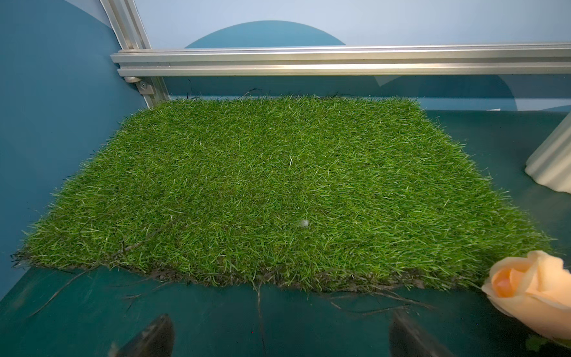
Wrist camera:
From the camera, how far is the surface at 357,118? Use cm. Tell me briefly. Somewhere near 31.6cm.
Does the surface at 445,254 appear closer to the camera than the surface at 408,23 in this picture? yes
I want to know how far the surface at 188,300 is from the surface at 408,23. Use cm. Tell me briefly. The distance is about 41.7cm.
Could you check if the surface at 345,29 is closer to the camera than 72cm? yes
